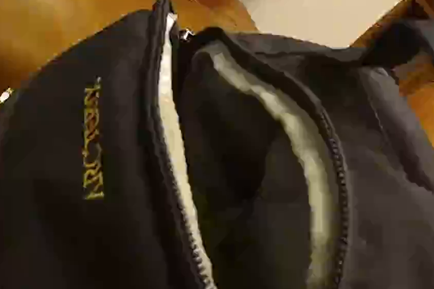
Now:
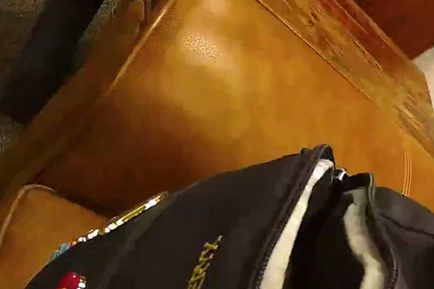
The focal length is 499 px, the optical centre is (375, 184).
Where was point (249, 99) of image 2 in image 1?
[72, 17]
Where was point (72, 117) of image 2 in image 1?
out of view
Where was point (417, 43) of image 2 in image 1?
out of view
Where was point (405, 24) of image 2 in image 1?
out of view
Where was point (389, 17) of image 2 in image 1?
out of view
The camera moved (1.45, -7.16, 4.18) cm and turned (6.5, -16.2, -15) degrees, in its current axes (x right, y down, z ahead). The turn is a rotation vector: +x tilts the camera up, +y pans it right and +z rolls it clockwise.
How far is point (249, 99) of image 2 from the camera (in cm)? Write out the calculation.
Same point in image 1: (72, 17)
Lens distortion: too large to triangulate
Estimated depth ≈ 45.3 cm
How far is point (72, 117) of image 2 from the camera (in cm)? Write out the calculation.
Same point in image 1: out of view, so can't triangulate
Estimated depth ≈ 42.6 cm
